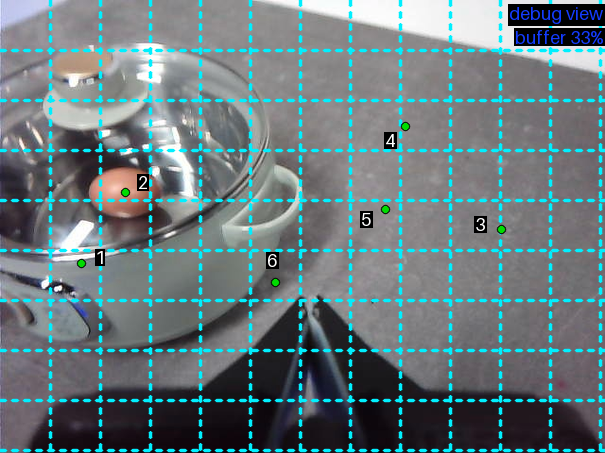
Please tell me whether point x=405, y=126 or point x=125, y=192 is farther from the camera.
point x=405, y=126
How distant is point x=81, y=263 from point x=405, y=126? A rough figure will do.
approx. 0.42m
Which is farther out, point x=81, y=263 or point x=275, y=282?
point x=275, y=282
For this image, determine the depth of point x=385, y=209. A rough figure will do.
approx. 0.46m
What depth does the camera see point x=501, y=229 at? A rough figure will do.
approx. 0.44m
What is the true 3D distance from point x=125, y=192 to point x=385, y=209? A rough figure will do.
approx. 0.26m
